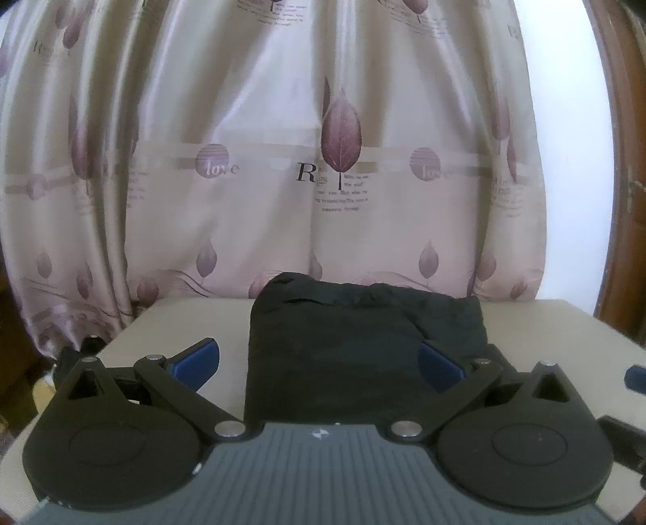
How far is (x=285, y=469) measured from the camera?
0.158 feet

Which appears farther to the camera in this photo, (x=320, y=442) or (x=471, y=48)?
(x=471, y=48)

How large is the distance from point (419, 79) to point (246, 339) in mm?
660

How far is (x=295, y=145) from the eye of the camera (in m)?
0.600

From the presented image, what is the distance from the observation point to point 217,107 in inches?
21.72

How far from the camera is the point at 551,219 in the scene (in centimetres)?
67.8

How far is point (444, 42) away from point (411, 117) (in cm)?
24.4

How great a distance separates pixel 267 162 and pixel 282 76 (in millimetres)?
198

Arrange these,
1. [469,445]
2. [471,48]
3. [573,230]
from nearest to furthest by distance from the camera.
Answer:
1. [469,445]
2. [471,48]
3. [573,230]

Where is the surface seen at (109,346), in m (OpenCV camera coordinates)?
(-0.385, 0.139, 0.435)

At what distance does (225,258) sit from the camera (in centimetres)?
66.7

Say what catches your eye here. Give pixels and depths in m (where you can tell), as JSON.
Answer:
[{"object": "folded black garment", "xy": [363, 347]}, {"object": "beige table", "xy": [557, 323], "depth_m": 0.581}, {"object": "leaf-print curtain", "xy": [283, 162], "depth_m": 0.610}]

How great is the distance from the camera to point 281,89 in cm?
55.8

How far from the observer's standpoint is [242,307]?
0.634 meters

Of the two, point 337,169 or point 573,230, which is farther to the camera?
point 573,230

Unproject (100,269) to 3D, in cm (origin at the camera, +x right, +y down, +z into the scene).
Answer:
(-51.4, -0.1, 56.5)

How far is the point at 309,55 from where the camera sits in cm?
52.6

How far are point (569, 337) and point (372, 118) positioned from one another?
2.186 feet
